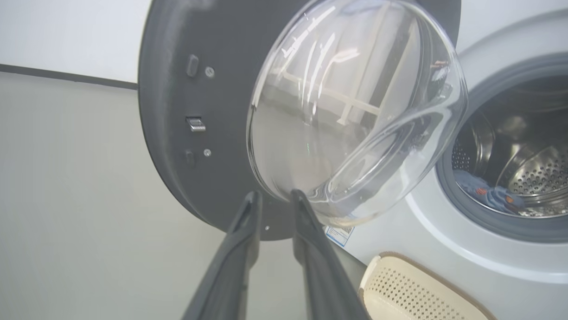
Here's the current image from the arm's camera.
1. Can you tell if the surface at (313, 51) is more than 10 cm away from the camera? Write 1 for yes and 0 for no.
1
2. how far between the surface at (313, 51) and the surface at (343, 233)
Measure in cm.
58.3
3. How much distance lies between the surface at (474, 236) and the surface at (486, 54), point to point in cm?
36.2
